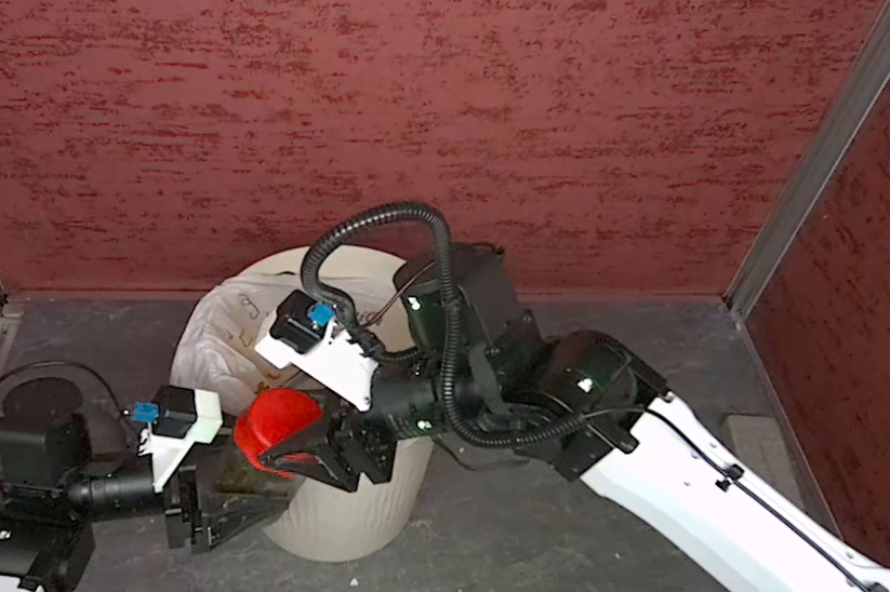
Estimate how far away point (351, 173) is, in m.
1.088
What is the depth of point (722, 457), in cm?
46.0
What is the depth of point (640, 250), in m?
1.194
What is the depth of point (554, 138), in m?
1.042
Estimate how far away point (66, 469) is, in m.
0.601
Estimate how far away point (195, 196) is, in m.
1.124
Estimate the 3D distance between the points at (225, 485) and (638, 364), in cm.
35.8
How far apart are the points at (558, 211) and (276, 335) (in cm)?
73.3
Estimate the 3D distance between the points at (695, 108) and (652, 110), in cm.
5.6
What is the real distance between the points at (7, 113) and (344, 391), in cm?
73.5
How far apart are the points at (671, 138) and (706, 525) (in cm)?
75.3
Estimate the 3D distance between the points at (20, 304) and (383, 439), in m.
0.875
